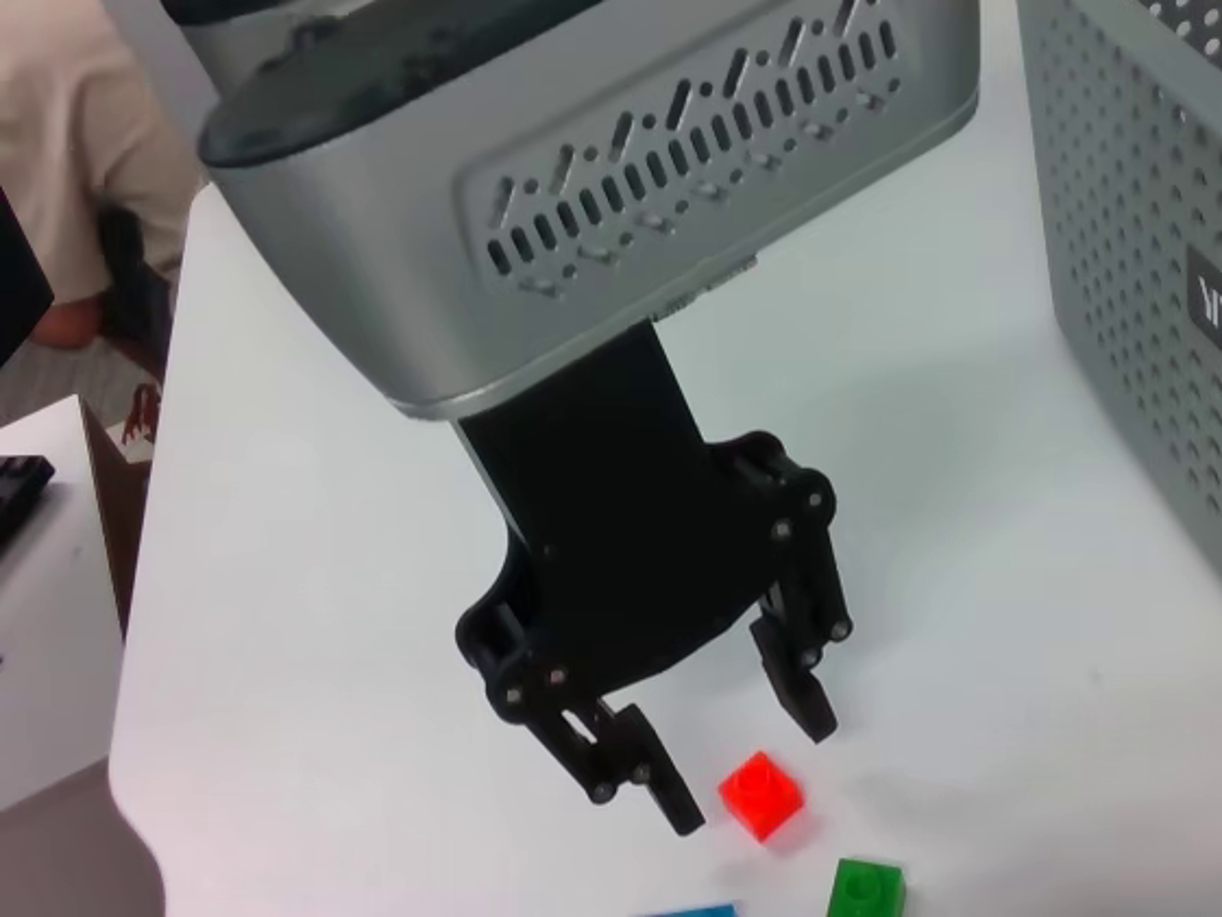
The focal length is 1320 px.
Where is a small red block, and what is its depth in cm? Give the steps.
Pixel: (756, 791)
Opposite edges: (739, 770), (784, 820)
Apparent size = √((784 − 739)² + (820 − 770)²) = 67 px
True size ≈ 1.7 cm
Depth = focal length × true size ÷ apparent size = 1320 × 1.7 ÷ 67 = 33.5 cm
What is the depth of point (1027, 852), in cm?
31.7
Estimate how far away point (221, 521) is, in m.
0.487
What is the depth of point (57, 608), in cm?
78.3
